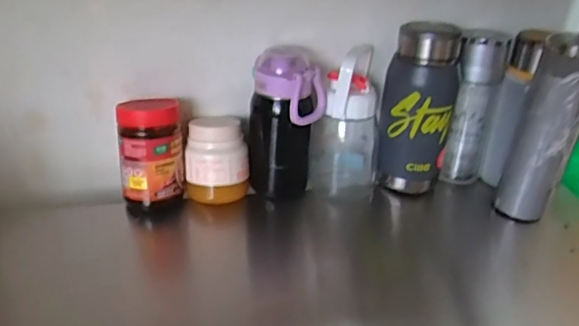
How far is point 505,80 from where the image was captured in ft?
2.227

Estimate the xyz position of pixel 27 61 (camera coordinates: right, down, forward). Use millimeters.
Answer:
(-299, -116, 595)

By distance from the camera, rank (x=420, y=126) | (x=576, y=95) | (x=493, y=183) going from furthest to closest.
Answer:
(x=493, y=183)
(x=420, y=126)
(x=576, y=95)

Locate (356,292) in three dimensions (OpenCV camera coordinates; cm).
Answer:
(11.1, 21.8, 87.2)

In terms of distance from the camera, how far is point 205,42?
24.43 inches

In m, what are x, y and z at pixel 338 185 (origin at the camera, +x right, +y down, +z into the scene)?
(0.066, 0.031, 0.710)

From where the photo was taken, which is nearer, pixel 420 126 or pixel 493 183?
pixel 420 126

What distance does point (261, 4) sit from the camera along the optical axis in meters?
0.619

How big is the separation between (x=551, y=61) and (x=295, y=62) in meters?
0.288

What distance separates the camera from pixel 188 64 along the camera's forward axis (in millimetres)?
630

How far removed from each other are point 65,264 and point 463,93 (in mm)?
560

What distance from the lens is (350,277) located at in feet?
2.840

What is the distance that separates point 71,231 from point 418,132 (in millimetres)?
457

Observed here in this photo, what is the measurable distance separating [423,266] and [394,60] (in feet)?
1.099

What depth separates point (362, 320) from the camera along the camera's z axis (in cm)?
88.2

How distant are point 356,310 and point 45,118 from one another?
22.30 inches

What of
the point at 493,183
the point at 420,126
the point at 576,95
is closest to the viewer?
the point at 576,95

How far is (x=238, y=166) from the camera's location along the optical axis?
0.632 m

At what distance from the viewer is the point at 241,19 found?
618mm

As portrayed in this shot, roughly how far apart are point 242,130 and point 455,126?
0.285 meters

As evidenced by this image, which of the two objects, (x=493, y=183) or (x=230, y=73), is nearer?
(x=230, y=73)

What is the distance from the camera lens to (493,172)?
0.723 metres

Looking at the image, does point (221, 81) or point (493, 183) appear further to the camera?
point (493, 183)
